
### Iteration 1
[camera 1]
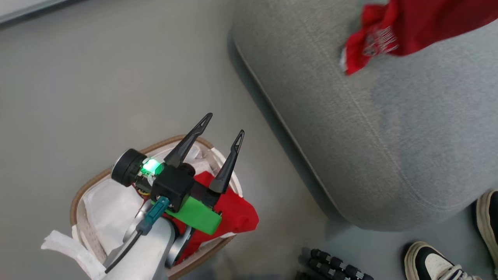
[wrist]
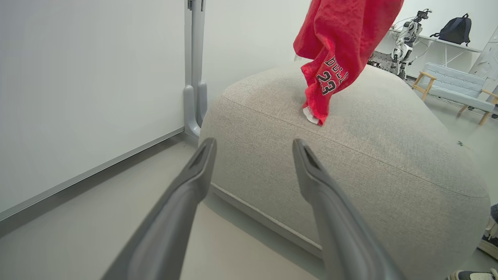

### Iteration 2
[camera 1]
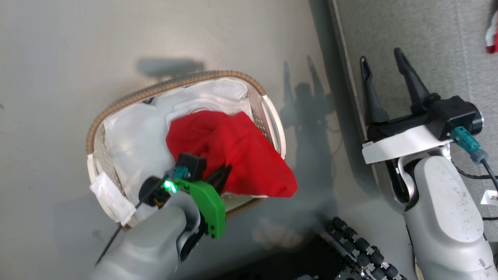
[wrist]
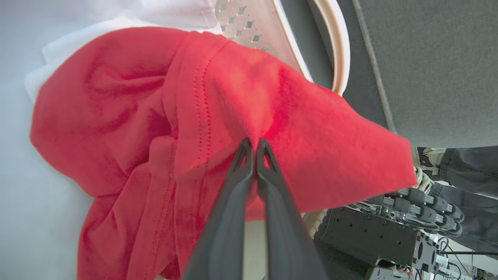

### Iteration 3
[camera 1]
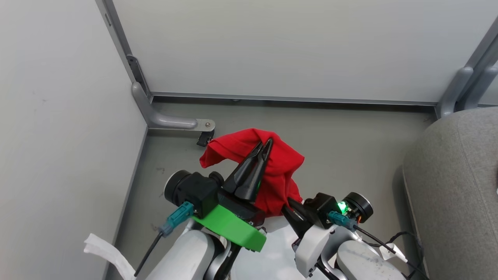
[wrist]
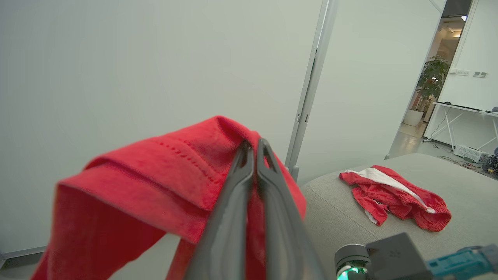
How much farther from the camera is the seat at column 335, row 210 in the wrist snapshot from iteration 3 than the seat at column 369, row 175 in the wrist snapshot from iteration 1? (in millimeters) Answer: 214mm
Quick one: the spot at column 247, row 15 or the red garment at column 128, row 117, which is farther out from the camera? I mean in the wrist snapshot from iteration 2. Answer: The spot at column 247, row 15
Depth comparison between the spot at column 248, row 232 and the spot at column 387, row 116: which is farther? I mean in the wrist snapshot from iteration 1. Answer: The spot at column 248, row 232
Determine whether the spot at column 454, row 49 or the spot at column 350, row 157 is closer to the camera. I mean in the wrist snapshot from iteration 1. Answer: The spot at column 350, row 157
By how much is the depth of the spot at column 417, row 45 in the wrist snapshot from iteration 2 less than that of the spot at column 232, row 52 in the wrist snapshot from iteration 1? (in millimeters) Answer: 562mm
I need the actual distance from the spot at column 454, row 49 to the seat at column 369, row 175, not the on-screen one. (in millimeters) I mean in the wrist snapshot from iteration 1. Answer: 3939mm
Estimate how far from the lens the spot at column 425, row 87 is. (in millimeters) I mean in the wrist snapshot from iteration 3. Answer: 3983mm
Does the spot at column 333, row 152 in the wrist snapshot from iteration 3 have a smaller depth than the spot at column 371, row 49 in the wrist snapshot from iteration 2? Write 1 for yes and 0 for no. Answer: 0
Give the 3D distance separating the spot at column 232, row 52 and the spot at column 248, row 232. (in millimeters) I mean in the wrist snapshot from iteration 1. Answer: 673mm
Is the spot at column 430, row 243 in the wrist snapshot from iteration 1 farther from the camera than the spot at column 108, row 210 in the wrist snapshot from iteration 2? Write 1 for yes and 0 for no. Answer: 1
